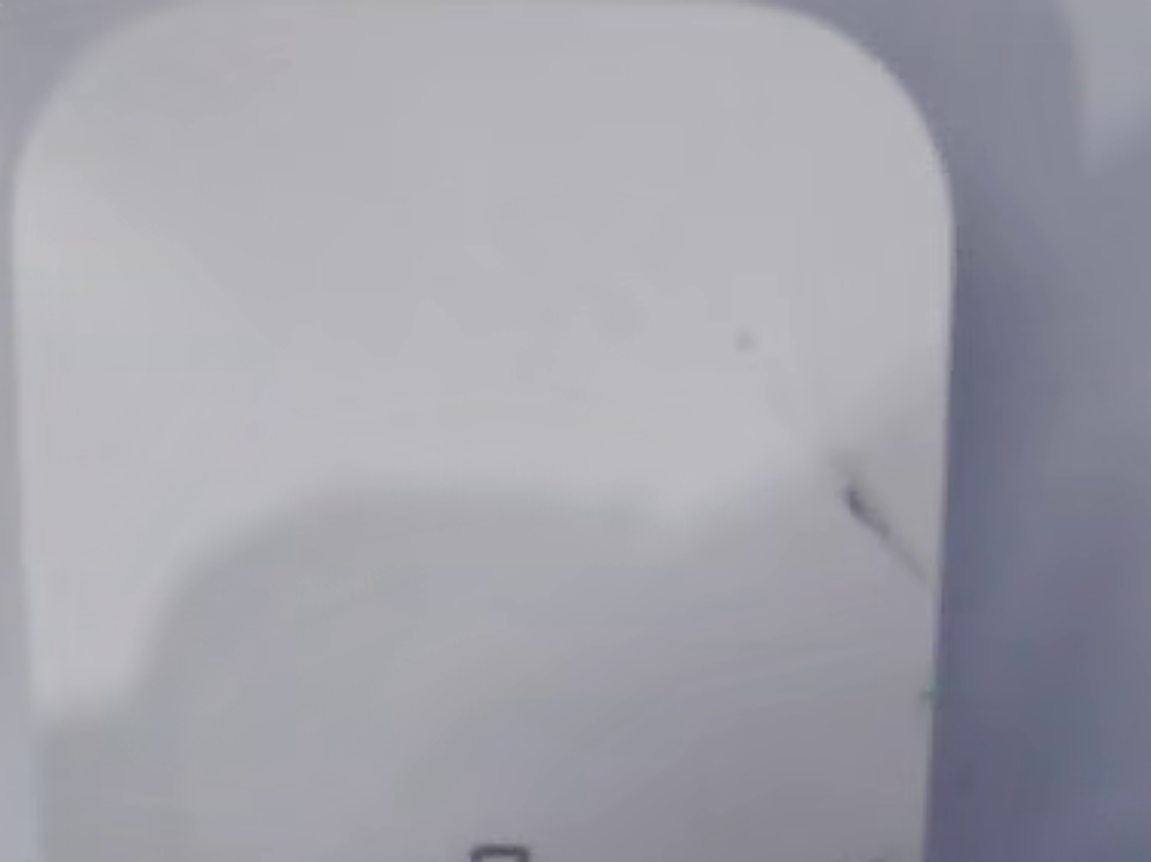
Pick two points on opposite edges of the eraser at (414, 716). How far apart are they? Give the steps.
Actual size ~ 5.9 cm
Edge pixels: (34, 716), (930, 716)
Size in the image = 930 - 34 = 896 px
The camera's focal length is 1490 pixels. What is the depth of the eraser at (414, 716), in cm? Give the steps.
Distance = focal length * actual size / size in the image = 1490 * 5.9 / 896 = 9.8 cm
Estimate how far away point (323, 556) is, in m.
0.095
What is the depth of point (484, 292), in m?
0.092
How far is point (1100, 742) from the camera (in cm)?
14.1
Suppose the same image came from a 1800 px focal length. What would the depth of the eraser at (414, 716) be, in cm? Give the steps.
Distance = focal length * actual size / size in the image = 1800 * 5.9 / 896 = 11.9 cm
